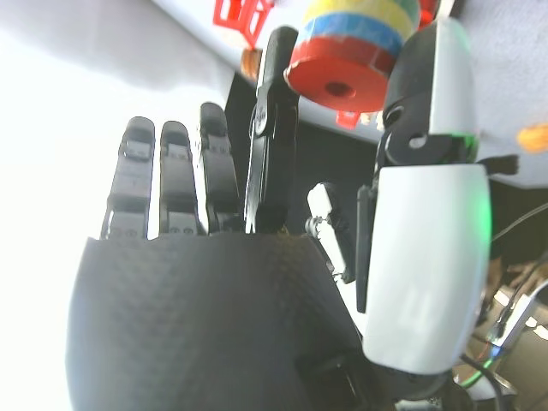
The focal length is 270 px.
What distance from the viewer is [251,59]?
30.7 cm
